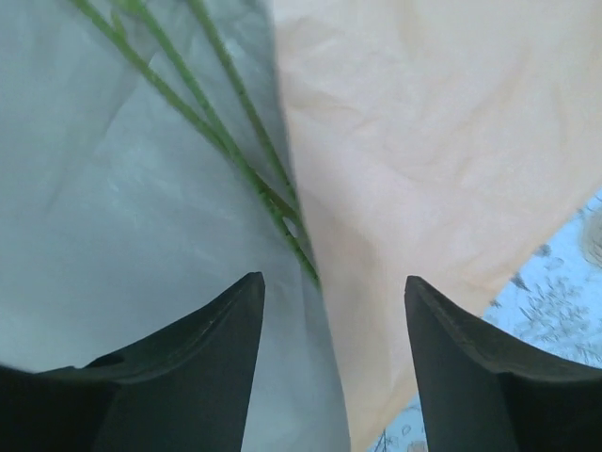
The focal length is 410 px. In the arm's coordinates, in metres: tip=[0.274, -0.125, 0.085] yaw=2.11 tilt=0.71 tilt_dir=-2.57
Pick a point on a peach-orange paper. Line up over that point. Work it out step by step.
Peach-orange paper: at (471, 107)
Spot straight below the gripper: (342, 242)
Offset right in the picture ≈ 0.066 m
Offset up in the picture ≈ 0.071 m
Picture right, in the arm's axes = (cos(yaw), sin(yaw)) = (cos(2.11), sin(2.11)) = (-0.513, 0.858)
Picture up, in the arm's axes = (-sin(yaw), cos(yaw)) = (-0.858, -0.513)
Move = offset right × picture right + offset up × picture up = 0.066 × (-0.513, 0.858) + 0.071 × (-0.858, -0.513) = (-0.095, 0.020) m
Goal = tip + move = (0.274, -0.125) + (-0.095, 0.020) = (0.179, -0.105) m
Distance to move = √((-0.095)² + 0.020²) = 0.097 m
Already lined up (within 0.02 m)? 0.097 ≥ 0.02, so no
